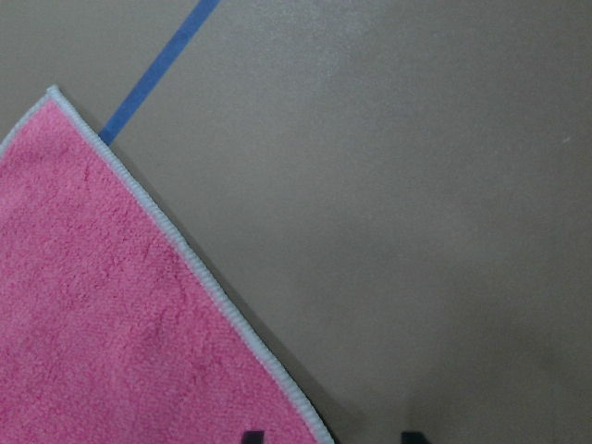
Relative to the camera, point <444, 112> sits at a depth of 0.168m.
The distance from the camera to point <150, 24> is 0.224m.
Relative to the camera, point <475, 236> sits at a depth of 0.158m.
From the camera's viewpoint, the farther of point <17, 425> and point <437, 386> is point <17, 425>.
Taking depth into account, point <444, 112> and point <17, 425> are 0.250m apart.
